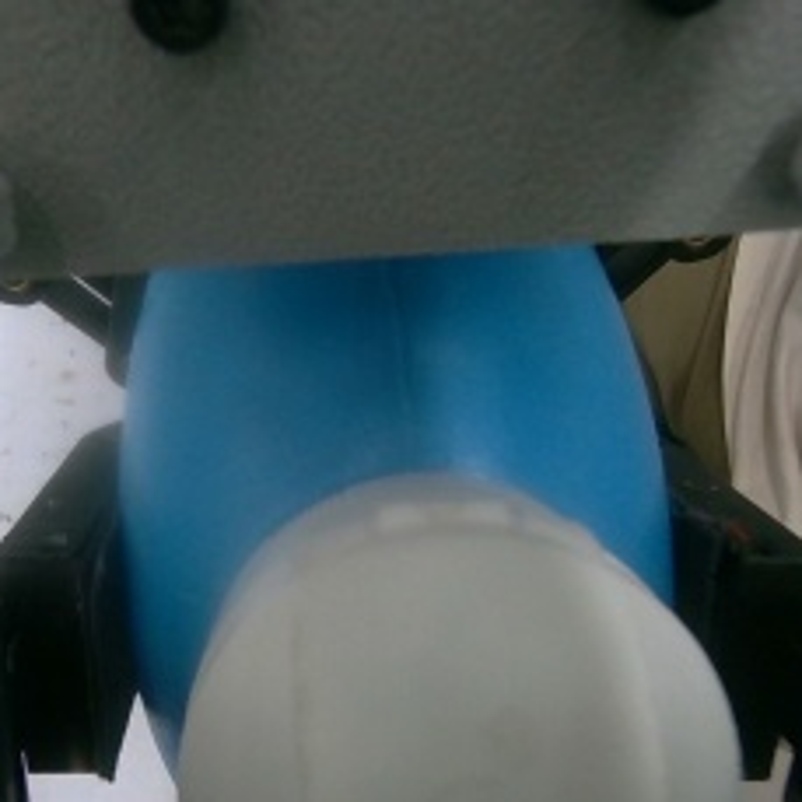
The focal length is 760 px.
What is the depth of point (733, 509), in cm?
8.2
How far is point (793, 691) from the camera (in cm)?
7.5
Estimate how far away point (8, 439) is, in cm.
31.3
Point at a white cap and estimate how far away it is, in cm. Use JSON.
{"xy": [457, 691], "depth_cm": 5.2}
